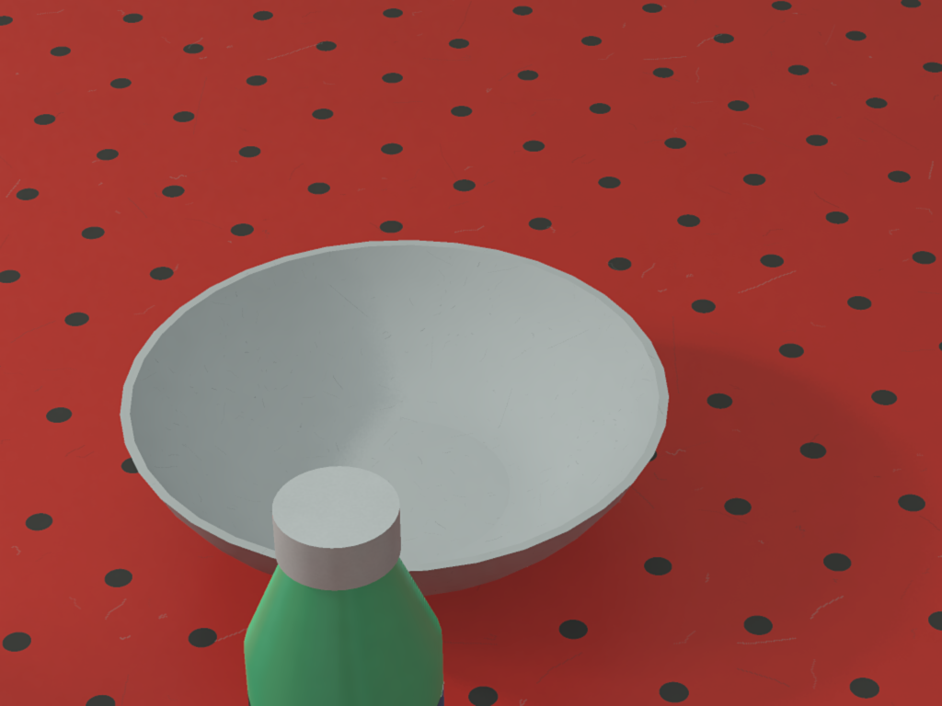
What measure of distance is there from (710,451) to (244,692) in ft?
0.608

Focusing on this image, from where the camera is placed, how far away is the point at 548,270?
824 mm

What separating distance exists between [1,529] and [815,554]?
0.260 m

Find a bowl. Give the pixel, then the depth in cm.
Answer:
(402, 396), 83.2 cm

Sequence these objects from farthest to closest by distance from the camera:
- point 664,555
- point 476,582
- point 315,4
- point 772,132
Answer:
point 315,4
point 772,132
point 664,555
point 476,582

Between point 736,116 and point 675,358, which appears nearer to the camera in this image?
point 675,358

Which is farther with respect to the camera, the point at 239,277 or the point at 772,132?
the point at 772,132

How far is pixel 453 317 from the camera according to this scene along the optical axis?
83.7 cm

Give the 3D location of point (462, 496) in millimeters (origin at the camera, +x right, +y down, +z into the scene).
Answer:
(-3, 47, 791)

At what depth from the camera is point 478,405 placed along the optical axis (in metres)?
0.826

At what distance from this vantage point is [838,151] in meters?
0.968

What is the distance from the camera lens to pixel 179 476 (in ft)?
2.527

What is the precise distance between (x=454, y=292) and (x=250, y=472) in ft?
0.320

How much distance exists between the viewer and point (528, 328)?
828 mm

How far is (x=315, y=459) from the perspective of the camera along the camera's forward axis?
80.7 centimetres

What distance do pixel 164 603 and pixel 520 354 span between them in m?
0.153

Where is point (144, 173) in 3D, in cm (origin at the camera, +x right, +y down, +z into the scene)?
(-12.8, -7.1, 96.0)

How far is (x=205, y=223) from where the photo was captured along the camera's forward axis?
3.051 ft
